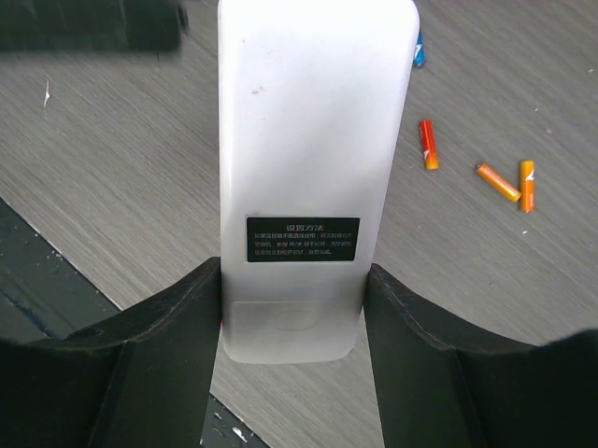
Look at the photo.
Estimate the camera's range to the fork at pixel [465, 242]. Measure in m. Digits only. not in frame
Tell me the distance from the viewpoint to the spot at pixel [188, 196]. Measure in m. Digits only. 0.325
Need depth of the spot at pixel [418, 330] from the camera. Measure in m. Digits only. 0.079
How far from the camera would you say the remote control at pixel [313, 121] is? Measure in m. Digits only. 0.101
